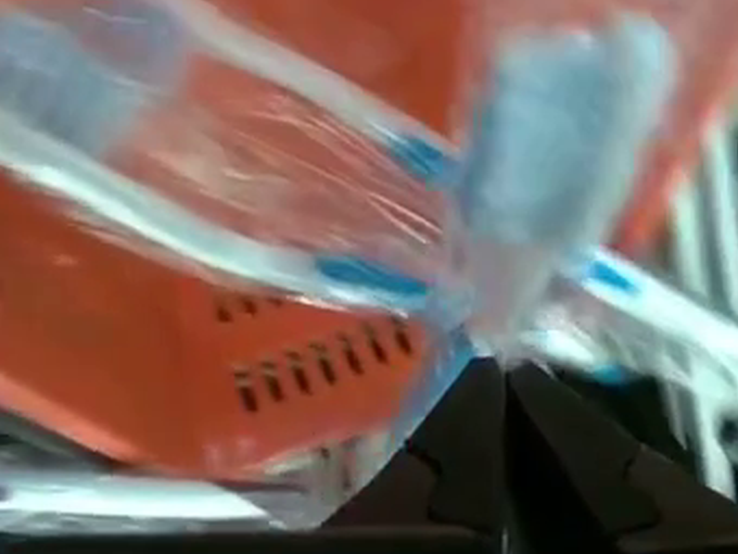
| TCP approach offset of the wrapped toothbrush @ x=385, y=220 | 0.7 in. |
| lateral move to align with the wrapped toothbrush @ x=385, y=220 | Left: 0.7 in. |
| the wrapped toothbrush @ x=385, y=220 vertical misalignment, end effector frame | Up: 0.8 in. |
